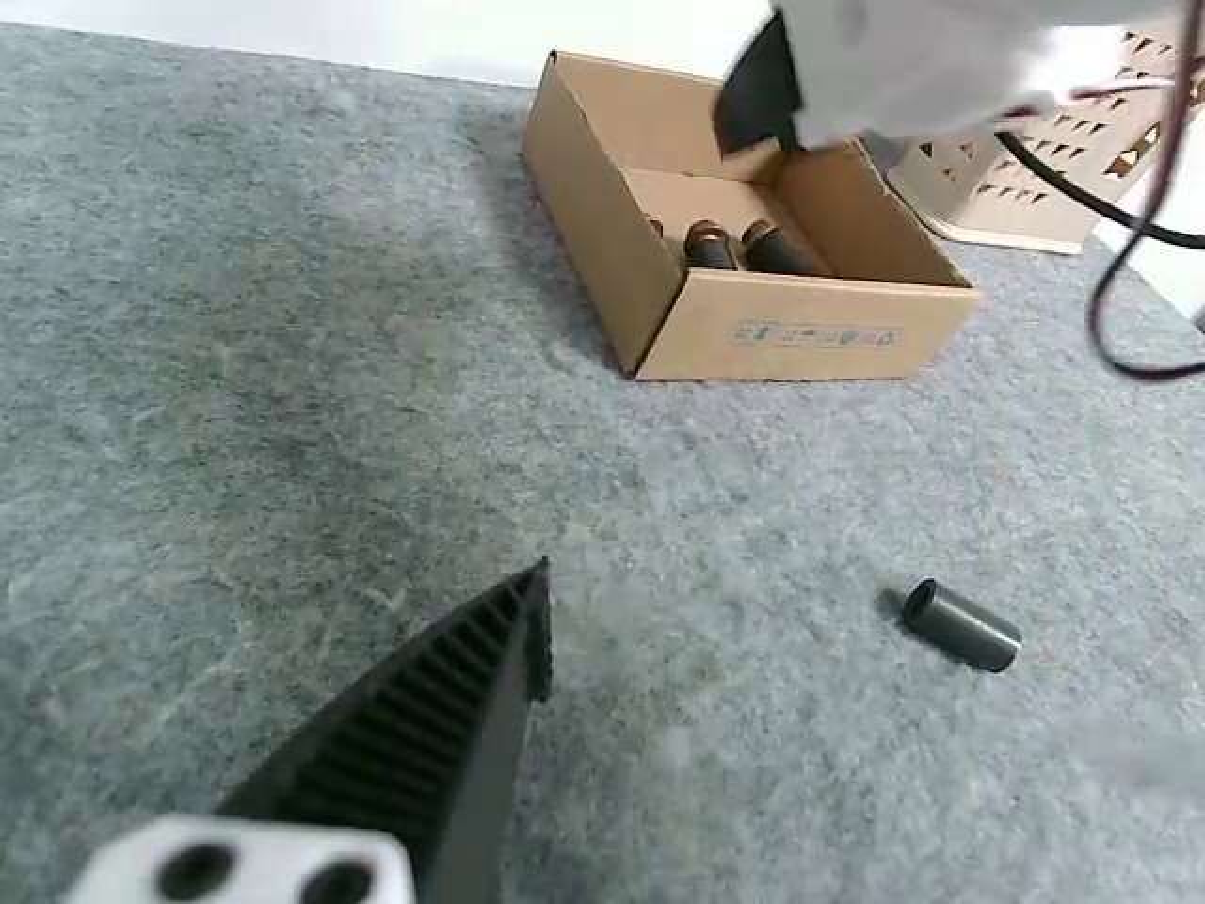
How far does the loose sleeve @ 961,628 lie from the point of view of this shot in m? 0.279m
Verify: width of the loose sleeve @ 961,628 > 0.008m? Yes
